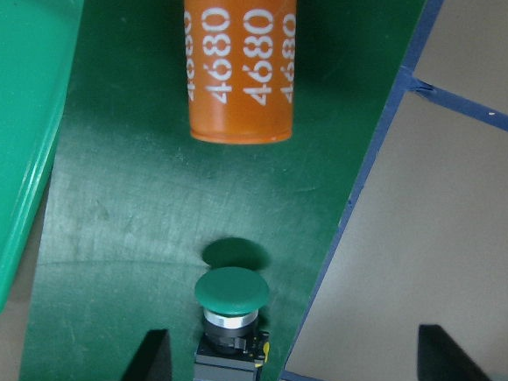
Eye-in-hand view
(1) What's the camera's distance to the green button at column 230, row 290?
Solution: 21 centimetres
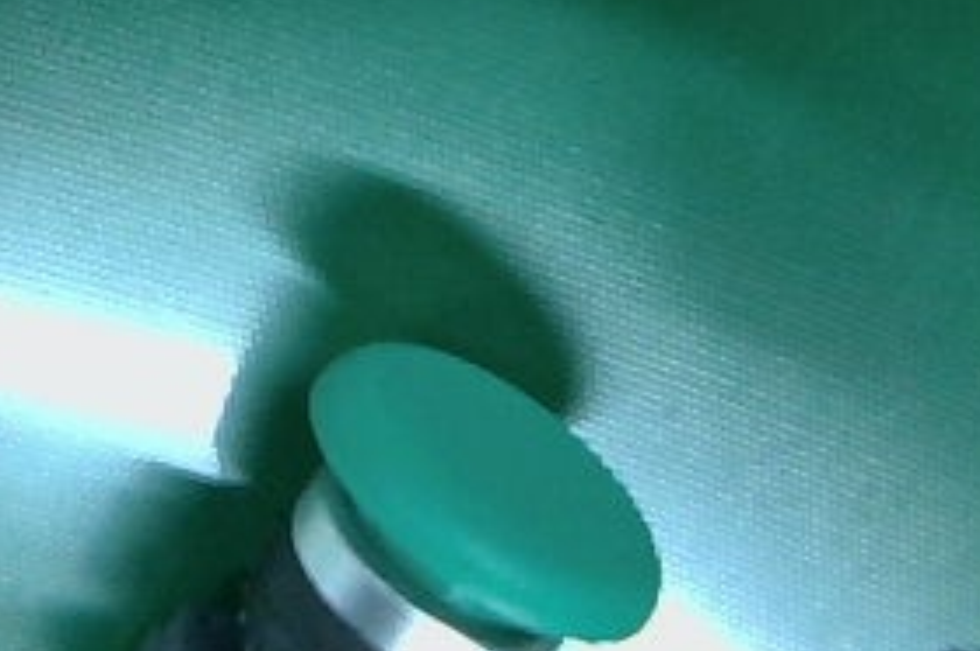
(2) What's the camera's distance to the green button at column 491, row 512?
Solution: 15 centimetres
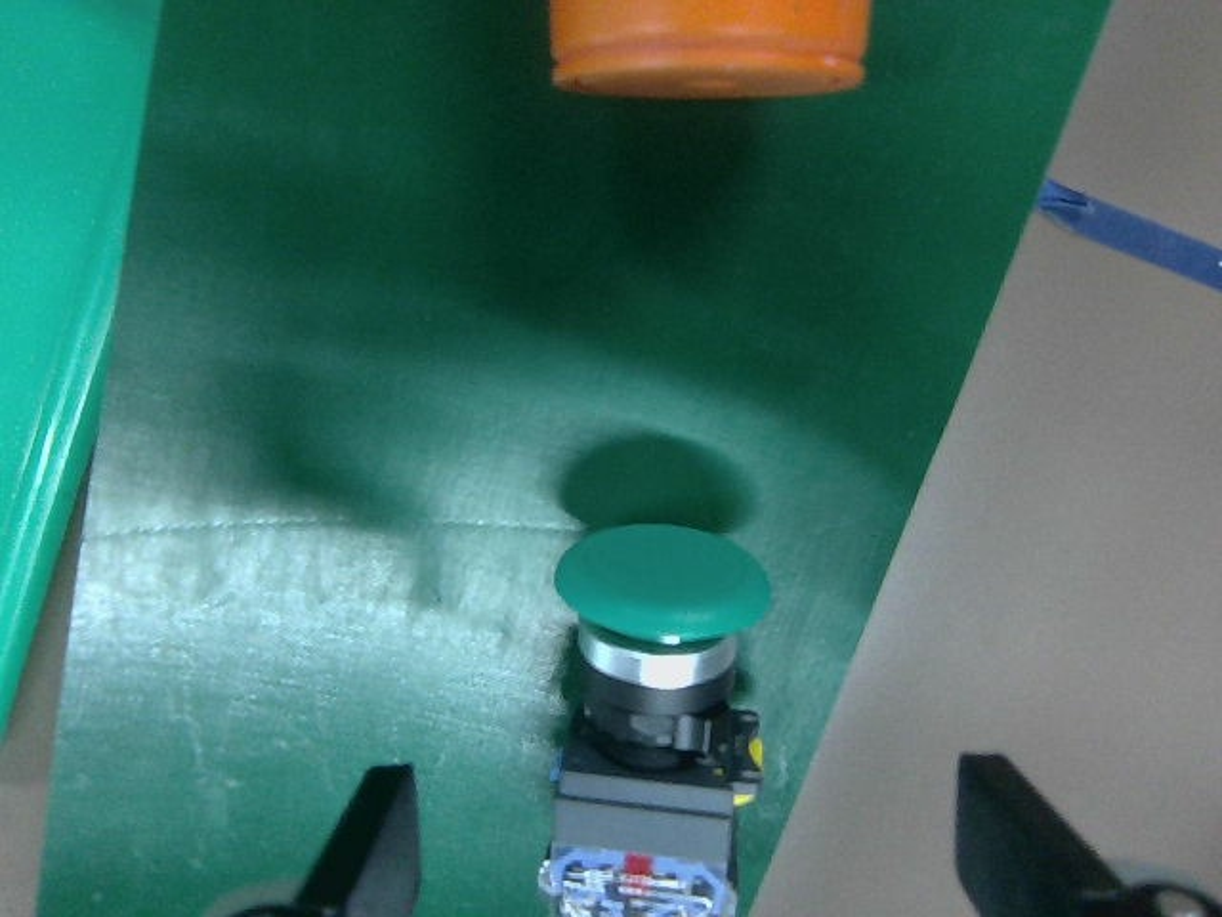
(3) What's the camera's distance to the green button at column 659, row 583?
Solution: 16 centimetres
